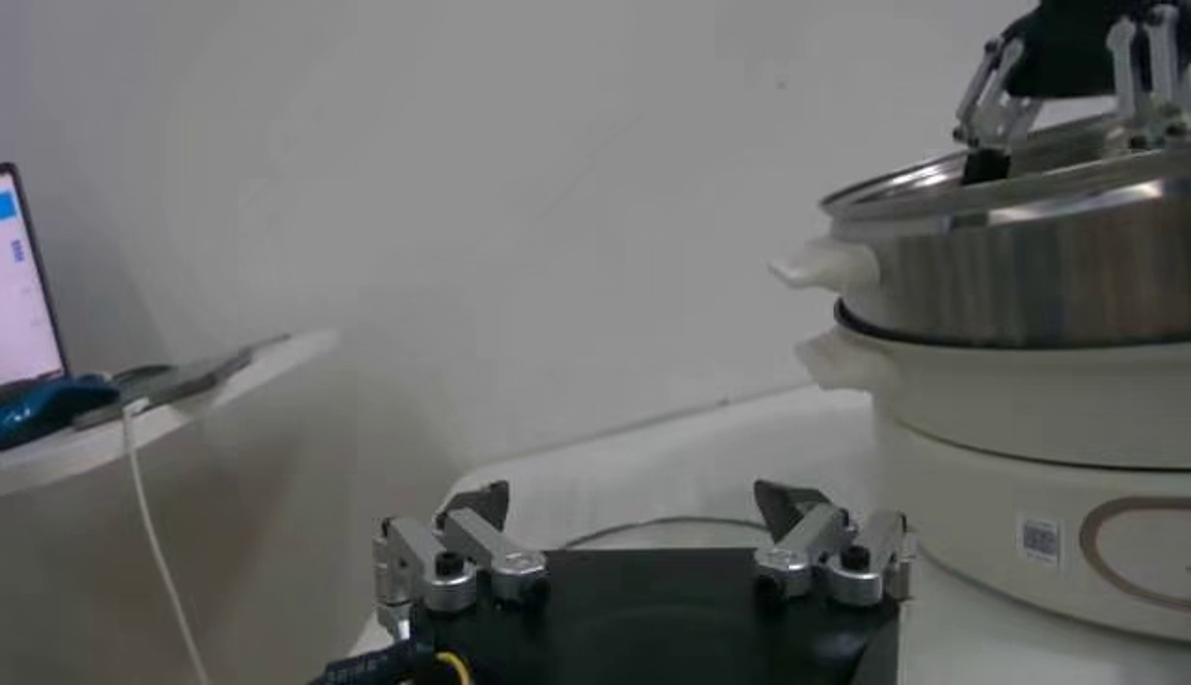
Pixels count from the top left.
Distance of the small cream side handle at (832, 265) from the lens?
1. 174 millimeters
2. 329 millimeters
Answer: 2.
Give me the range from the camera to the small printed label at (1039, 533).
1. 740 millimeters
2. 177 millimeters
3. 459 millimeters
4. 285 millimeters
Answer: 4.
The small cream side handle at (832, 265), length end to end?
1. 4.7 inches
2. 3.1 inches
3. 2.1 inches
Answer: 3.
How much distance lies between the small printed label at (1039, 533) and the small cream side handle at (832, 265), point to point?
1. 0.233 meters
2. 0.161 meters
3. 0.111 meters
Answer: 2.
